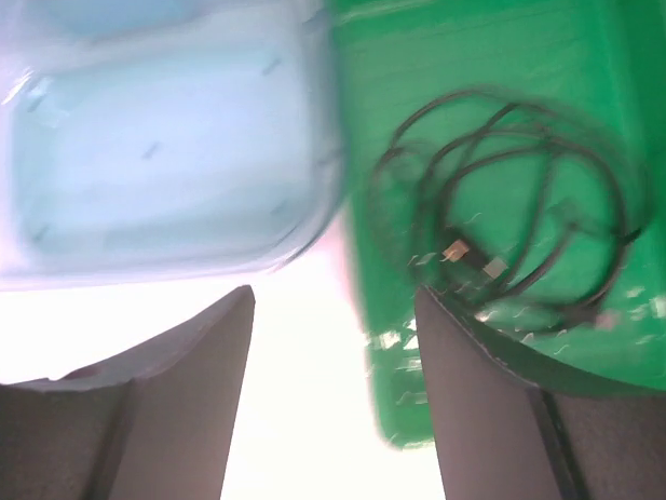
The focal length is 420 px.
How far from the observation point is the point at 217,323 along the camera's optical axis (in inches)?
4.22

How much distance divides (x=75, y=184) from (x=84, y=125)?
5.8 centimetres

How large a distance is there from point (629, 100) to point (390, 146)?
0.642 ft

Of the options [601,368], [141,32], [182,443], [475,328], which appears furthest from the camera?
[141,32]

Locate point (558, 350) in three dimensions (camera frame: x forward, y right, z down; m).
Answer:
(0.326, 0.177, 0.079)

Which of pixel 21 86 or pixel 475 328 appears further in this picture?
pixel 21 86

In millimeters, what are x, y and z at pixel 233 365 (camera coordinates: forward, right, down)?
(122, -29, 34)

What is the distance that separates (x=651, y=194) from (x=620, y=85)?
0.094m

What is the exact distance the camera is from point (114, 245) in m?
0.392

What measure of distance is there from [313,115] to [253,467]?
31.1cm

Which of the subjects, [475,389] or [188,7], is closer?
[475,389]

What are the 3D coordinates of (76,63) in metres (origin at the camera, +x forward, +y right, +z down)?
(0.405, -0.248, -0.180)

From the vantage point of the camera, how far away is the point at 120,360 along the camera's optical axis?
0.275ft

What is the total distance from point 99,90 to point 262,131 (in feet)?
0.566

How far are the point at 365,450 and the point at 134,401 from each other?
32.4 cm

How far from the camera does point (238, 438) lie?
1.193 feet

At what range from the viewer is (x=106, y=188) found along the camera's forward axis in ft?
1.316

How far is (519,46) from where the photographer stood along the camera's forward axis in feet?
1.155

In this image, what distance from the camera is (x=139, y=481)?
0.070 meters

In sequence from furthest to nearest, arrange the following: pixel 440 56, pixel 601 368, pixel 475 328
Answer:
pixel 440 56
pixel 601 368
pixel 475 328

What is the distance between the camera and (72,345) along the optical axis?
39.2cm

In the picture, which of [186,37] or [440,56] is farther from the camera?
[186,37]

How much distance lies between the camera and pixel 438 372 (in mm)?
118
